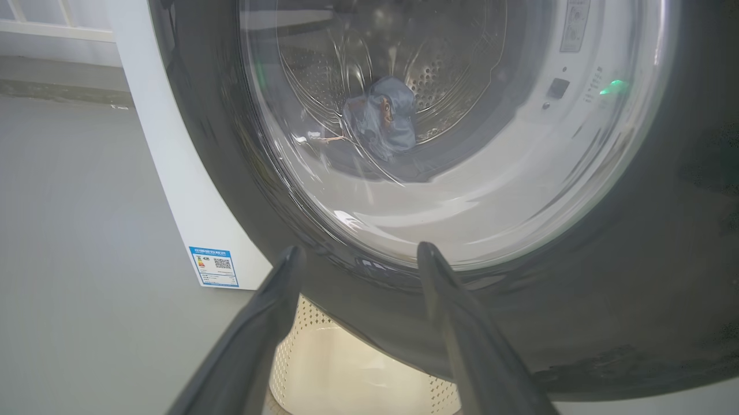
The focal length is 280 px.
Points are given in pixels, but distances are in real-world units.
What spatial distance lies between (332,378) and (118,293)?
0.423 metres

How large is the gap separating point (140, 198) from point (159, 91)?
20.04 inches

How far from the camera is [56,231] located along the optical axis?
1.861ft

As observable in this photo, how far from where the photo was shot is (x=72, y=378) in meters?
0.385

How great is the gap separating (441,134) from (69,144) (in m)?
1.013

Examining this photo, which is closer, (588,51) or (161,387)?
(588,51)

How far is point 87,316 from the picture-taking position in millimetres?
457

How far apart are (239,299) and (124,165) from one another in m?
0.540

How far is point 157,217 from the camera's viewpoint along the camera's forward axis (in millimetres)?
638

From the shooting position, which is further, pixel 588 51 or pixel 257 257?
pixel 257 257

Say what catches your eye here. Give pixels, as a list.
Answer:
- glass (380, 118)

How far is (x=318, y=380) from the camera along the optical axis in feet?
1.481

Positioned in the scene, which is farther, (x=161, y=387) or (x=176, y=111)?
(x=161, y=387)

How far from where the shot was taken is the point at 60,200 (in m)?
0.626

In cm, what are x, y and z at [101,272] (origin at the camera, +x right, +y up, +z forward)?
(-51.7, -13.7, 52.2)

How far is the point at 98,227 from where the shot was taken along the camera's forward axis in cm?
59.4

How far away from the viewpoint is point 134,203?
65.7 cm

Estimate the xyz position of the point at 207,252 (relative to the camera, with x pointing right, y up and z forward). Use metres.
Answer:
(-0.263, -0.083, 0.454)
